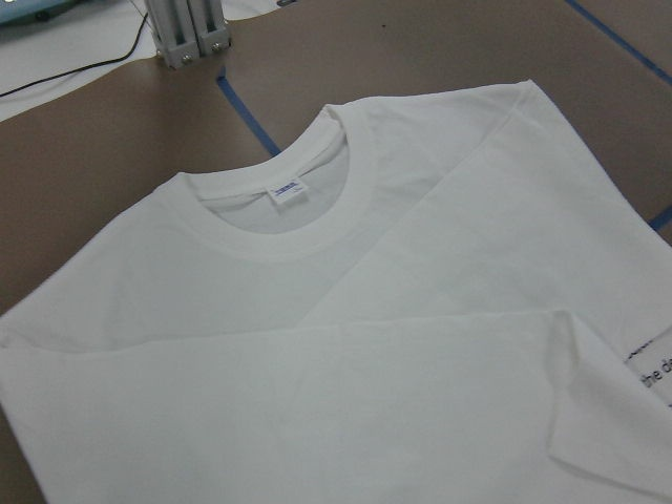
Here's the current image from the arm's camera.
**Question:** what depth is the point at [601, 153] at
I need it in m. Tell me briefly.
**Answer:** In this image, the depth of the point at [601, 153] is roughly 0.455m.

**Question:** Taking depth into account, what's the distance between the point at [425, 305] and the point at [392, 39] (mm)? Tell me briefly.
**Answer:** The point at [392, 39] lies at a distance from the point at [425, 305] of about 295mm.

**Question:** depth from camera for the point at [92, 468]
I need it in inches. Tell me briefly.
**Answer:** The distance from the camera to the point at [92, 468] is 12.4in.

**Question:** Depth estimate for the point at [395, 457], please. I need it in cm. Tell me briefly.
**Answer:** The distance from the camera to the point at [395, 457] is 32.5cm.

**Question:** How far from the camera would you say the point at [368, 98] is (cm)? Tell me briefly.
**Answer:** The point at [368, 98] has a depth from the camera of 47.0cm.

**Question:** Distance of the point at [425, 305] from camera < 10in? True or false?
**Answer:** false

